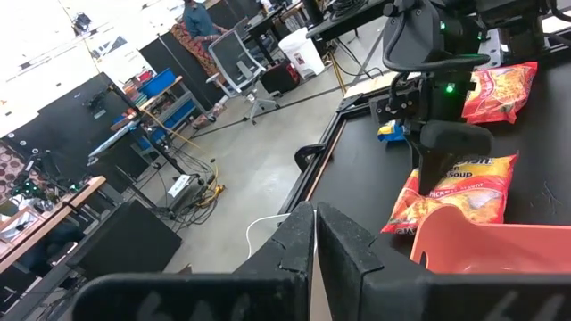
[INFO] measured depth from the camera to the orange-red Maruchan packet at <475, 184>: 34 cm.
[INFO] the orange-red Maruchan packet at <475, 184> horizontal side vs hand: Right.
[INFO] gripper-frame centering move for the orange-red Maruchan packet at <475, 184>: 21 cm right, 8 cm down.
